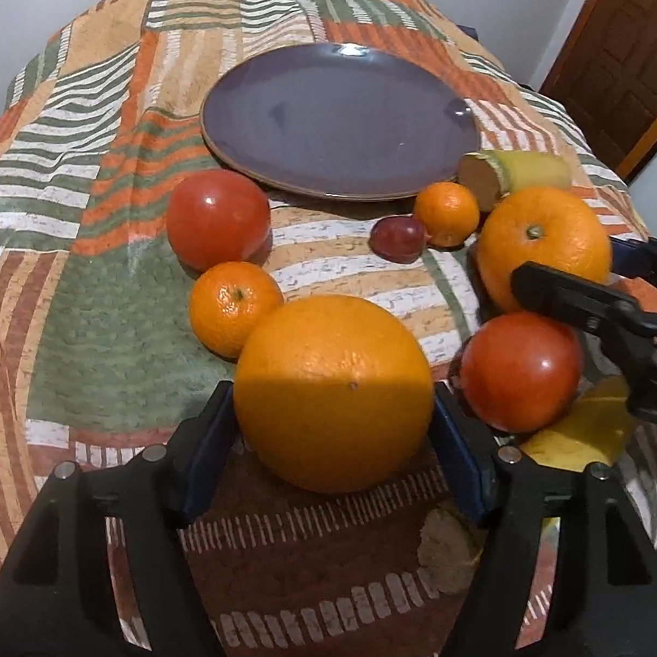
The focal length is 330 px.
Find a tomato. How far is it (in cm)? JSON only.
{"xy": [218, 219], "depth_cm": 12.4}
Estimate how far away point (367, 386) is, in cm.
8.5
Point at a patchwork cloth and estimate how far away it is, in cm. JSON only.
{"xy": [60, 288], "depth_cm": 12.7}
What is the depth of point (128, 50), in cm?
23.4
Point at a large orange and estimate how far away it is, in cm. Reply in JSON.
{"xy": [333, 393], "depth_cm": 8.3}
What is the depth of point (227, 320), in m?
0.113
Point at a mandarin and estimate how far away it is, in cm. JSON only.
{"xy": [236, 309], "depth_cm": 11.4}
